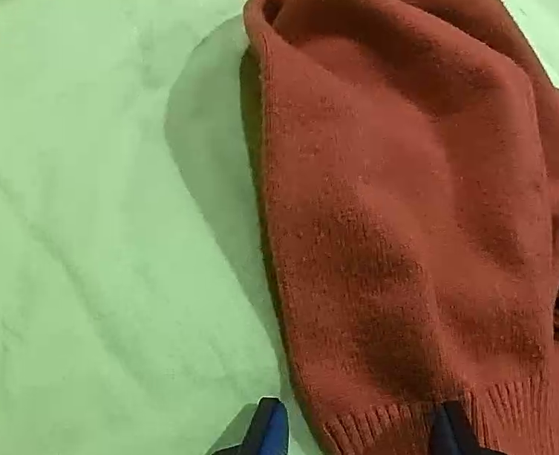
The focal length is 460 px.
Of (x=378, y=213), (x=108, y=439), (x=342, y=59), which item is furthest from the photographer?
(x=342, y=59)

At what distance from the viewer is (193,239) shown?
0.139m

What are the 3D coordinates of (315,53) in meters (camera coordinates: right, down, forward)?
(0.013, -0.072, 0.178)

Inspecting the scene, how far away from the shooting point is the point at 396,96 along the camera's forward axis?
17.2 cm

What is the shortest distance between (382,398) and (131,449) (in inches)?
2.66

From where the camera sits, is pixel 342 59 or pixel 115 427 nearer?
pixel 115 427

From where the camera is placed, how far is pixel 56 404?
0.100 metres

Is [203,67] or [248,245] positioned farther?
[203,67]

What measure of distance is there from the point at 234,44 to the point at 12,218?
0.125 m

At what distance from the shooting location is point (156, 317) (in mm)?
122

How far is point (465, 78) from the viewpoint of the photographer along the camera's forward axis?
0.166 meters

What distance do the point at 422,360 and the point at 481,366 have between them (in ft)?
0.101

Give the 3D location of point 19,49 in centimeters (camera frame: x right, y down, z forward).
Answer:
(-11.2, -7.7, 16.0)

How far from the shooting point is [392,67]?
17.6 centimetres

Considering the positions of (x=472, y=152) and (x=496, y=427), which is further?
(x=472, y=152)

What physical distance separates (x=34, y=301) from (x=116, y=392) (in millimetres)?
34

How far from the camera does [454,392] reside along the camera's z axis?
0.115 m

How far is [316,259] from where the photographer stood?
0.127 meters

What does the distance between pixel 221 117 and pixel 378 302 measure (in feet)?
0.312

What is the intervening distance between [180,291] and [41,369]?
4.6 cm

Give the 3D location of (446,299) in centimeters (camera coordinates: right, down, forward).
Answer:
(5.2, 2.2, 13.4)

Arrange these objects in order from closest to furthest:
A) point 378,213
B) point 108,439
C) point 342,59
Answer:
point 108,439 → point 378,213 → point 342,59

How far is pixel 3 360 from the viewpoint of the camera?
0.101m
